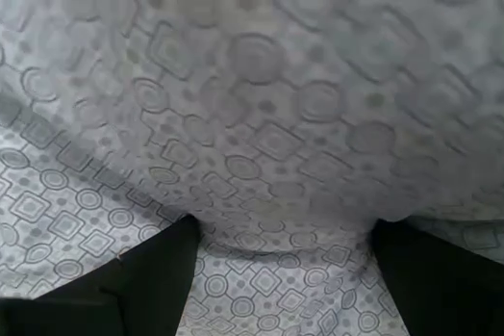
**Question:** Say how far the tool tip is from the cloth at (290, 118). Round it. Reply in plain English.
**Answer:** The distance separating the cloth at (290, 118) from the fingertips is 5 cm.

